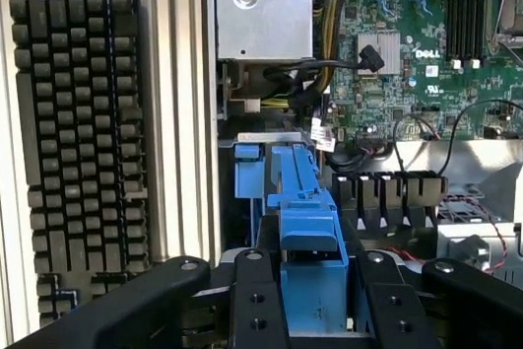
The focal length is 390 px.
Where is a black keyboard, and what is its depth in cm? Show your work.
Pixel: (79, 145)
Edges: (25, 161), (146, 151)
Size in pixels = sqrt((146 - 25)^2 + (161 - 151)^2) = 121 px
Actual size: about 12.1 cm
Distance = focal length * actual size / size in pixels = 390 * 12.1 / 121 = 39.0 cm
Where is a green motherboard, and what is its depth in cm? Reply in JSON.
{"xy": [454, 76], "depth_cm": 41.5}
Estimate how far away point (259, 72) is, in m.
0.41
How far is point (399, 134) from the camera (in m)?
0.42
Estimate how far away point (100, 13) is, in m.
0.38
